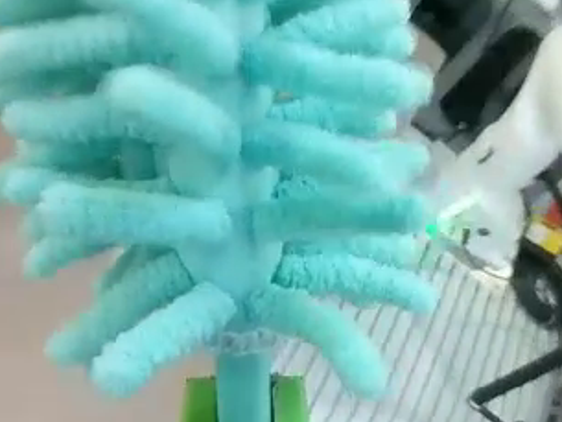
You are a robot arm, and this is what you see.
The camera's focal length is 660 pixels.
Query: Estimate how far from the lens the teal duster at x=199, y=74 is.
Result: 8.6 cm
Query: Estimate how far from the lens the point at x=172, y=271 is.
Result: 9.8 cm
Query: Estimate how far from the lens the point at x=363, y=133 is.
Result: 9.7 cm
